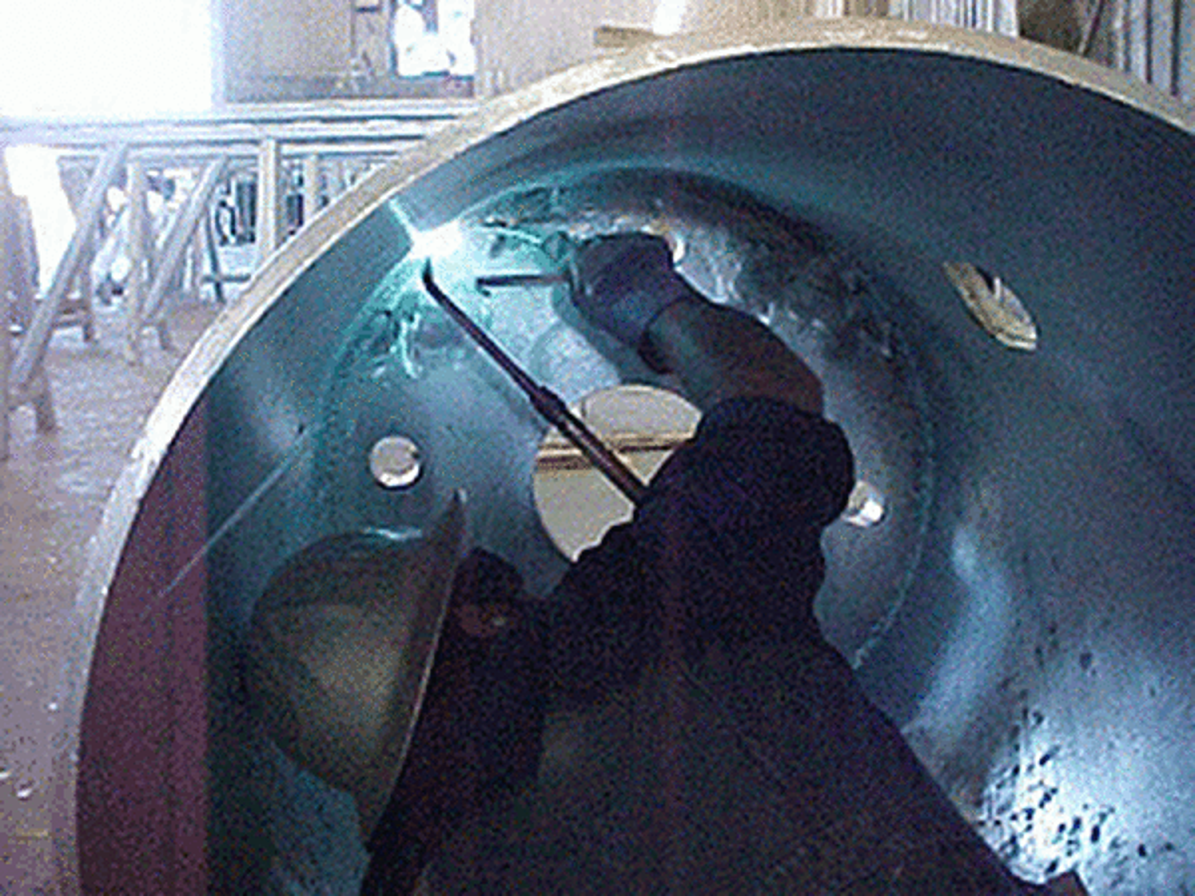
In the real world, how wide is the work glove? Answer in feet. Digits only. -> 0.4
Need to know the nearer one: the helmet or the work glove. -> helmet
